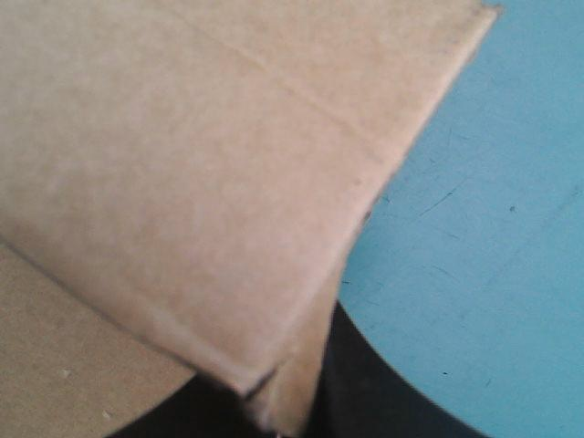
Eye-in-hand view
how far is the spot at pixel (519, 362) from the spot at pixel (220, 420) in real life approx. 10.1 in
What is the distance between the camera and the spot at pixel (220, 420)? approx. 2.4 in
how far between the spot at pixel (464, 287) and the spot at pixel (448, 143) approx. 3.4 in
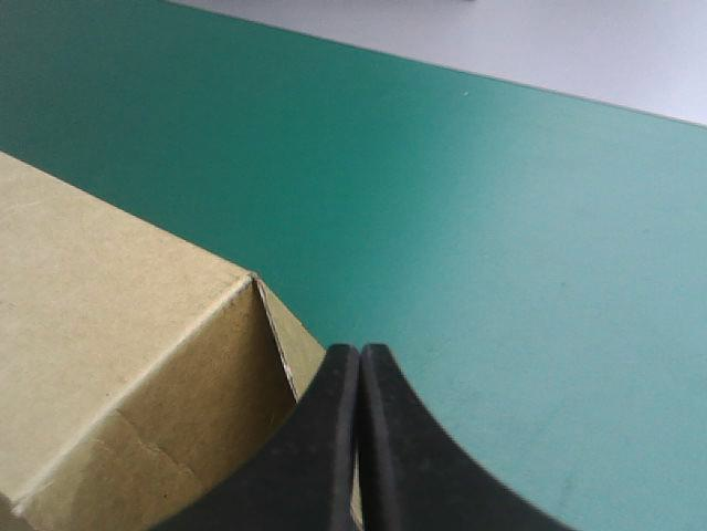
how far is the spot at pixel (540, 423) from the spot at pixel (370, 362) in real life approx. 12.2 in
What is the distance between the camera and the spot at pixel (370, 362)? approx. 4.2 in
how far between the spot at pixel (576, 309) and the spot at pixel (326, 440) approx. 15.0 in
